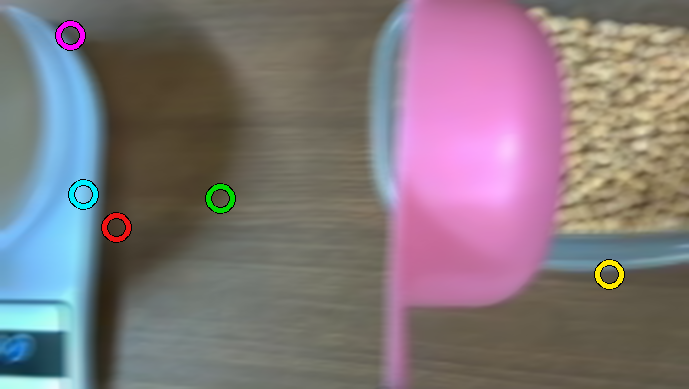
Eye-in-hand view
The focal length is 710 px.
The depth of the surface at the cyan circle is 37.1 centimeters.
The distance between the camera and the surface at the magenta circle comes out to 41.0 centimeters.
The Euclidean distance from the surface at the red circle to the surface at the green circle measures 6.0 centimeters.
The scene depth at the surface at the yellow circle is 32.2 centimeters.
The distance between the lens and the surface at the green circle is 37.5 centimeters.
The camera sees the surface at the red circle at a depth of 38.8 centimeters.
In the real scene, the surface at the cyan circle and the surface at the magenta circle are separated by 10.0 centimeters, point to point.
